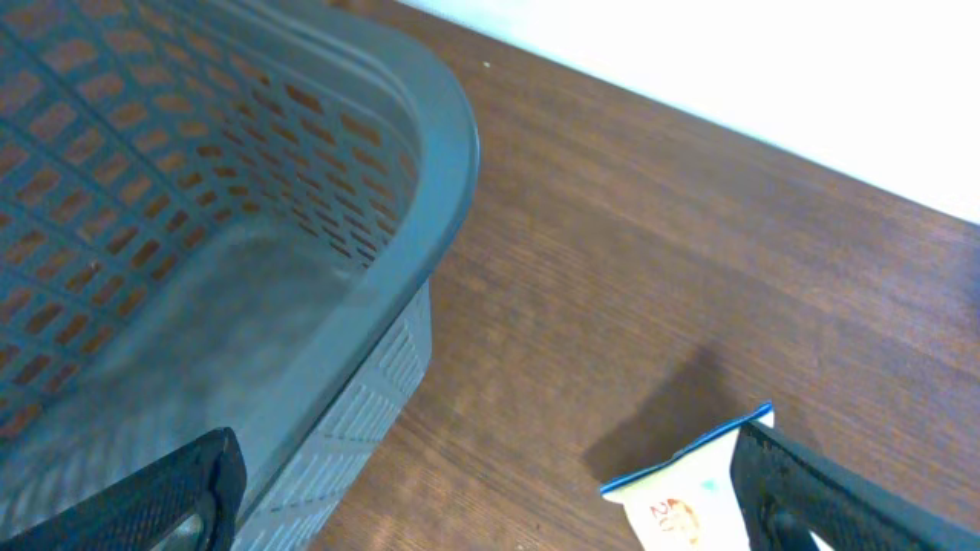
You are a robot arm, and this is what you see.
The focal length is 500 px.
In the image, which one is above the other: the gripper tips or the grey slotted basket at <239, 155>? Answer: The grey slotted basket at <239, 155>
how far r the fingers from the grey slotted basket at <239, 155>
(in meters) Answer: Approx. 0.365m
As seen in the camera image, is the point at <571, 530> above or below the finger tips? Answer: Below
